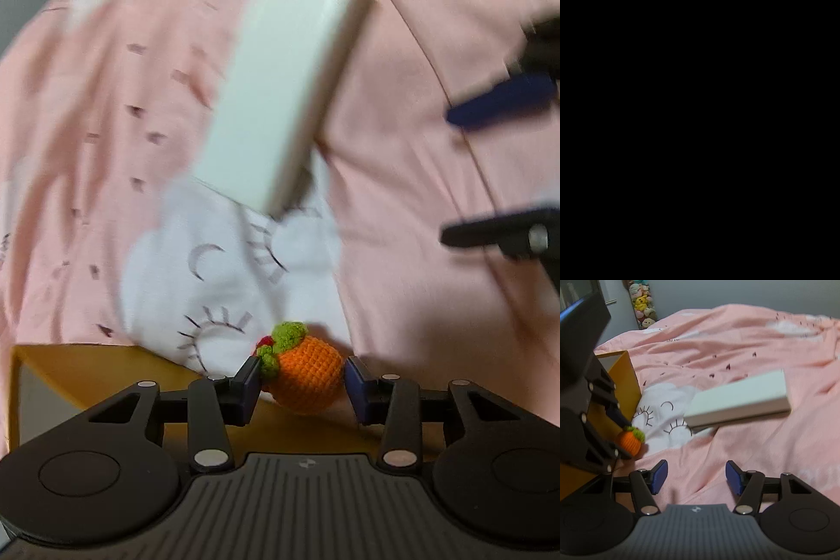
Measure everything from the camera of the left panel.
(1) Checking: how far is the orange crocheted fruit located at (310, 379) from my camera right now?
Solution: 0.142 m
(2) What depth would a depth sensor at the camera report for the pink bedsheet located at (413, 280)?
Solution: 0.166 m
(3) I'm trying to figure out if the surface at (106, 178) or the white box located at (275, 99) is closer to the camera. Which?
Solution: the white box located at (275, 99)
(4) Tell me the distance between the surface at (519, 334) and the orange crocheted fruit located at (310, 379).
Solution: 0.117 m
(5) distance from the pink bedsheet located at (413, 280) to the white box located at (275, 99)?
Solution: 0.127 m
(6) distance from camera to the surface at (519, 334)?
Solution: 0.136 m
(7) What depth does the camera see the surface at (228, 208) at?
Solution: 0.198 m
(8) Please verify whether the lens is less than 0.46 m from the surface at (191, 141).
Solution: yes
